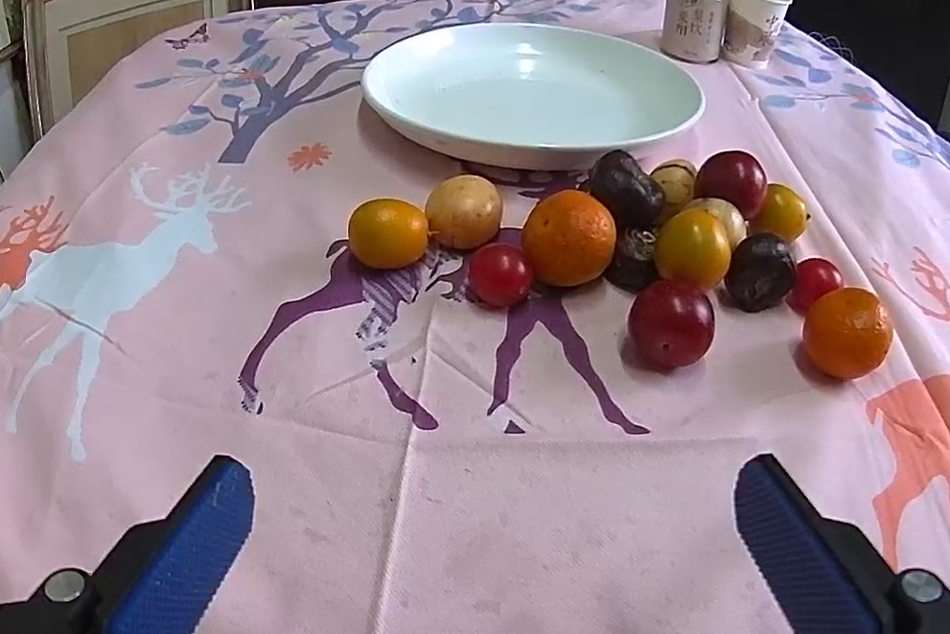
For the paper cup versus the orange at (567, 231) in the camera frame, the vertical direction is up.
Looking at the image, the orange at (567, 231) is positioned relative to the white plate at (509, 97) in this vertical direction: down.
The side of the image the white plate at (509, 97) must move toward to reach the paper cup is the right.
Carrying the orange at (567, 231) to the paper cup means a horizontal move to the right in the frame.
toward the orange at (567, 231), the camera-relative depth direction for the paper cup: closer
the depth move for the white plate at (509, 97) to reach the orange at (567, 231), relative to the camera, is closer
